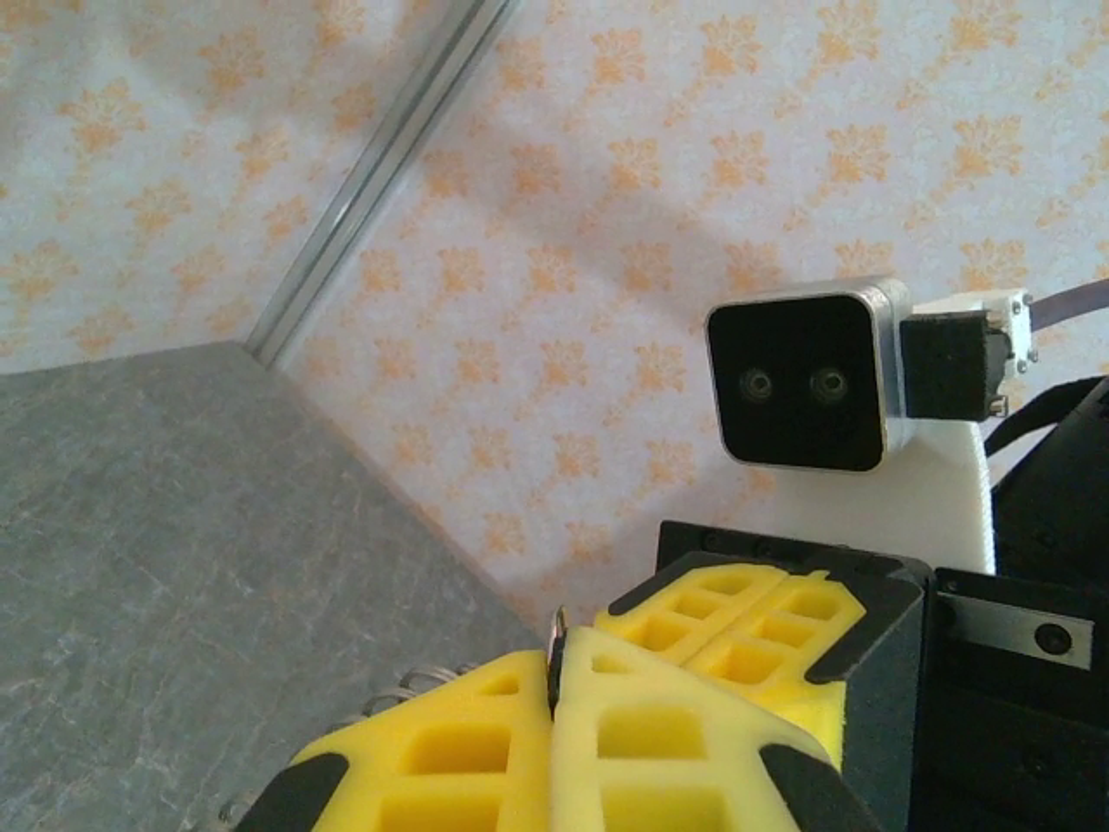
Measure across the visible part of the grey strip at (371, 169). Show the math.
True size ≈ 3.9 cm
Edges: (359, 161), (393, 184)
Size in pixels = √((393 − 359)² + (184 − 161)²) = 41 px
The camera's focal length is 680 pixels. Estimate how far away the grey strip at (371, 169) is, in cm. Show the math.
Distance from the camera = focal length × true size / size in pixels = 680 × 3.9 / 41 = 64.7 cm
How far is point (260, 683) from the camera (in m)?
0.465
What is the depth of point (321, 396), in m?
0.780
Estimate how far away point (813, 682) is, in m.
0.104
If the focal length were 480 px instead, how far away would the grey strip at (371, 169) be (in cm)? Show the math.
Distance from the camera = focal length × true size / size in pixels = 480 × 3.9 / 41 = 45.7 cm
